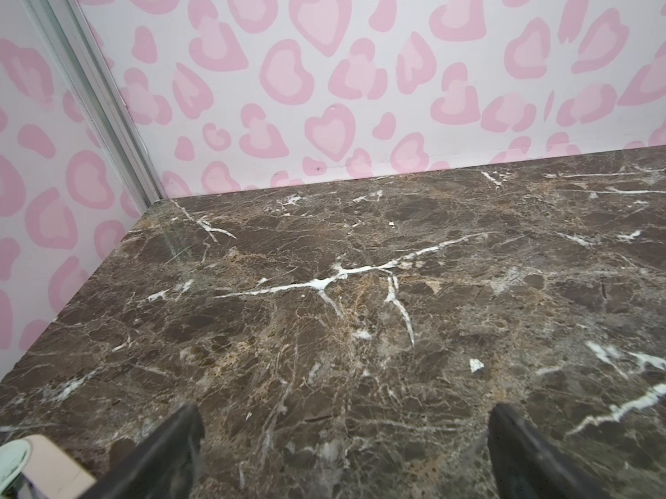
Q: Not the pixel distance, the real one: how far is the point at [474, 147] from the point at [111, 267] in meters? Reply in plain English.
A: 0.489 m
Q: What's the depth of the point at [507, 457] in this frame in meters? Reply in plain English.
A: The depth is 0.084 m.
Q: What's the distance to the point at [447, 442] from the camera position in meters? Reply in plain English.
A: Somewhere near 0.177 m.
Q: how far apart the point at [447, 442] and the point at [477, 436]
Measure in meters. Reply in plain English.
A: My estimate is 0.018 m.
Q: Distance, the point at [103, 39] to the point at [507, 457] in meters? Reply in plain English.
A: 0.523 m
